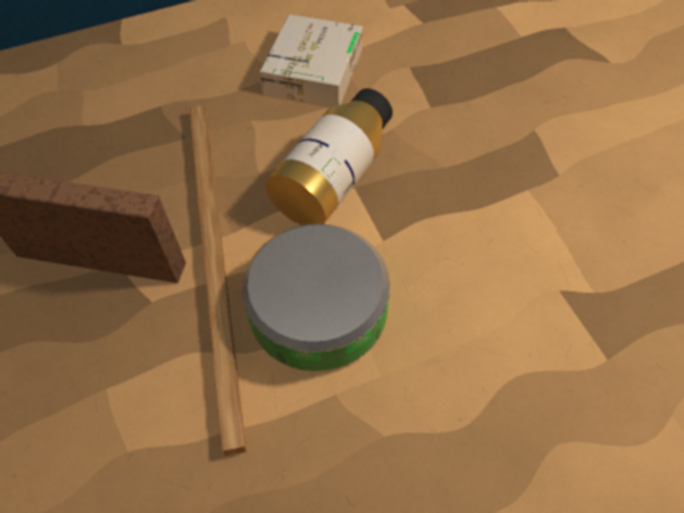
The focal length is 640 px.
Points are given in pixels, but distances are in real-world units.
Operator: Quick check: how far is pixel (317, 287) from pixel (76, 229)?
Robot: 14 centimeters.
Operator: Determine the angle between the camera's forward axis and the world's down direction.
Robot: 33°.
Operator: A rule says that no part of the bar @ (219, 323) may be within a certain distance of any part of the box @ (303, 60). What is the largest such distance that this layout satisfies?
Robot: 5 centimeters.
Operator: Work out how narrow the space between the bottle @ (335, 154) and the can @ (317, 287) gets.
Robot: 1 centimeter.
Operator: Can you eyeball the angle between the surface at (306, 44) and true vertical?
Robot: 90°.
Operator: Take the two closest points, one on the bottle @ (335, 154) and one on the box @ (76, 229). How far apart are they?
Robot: 7 centimeters.
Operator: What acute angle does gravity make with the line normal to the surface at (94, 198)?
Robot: 0°.
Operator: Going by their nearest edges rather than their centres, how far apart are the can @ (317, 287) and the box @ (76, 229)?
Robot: 5 centimeters.
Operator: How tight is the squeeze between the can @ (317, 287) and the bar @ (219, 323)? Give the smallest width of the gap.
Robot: 1 centimeter.
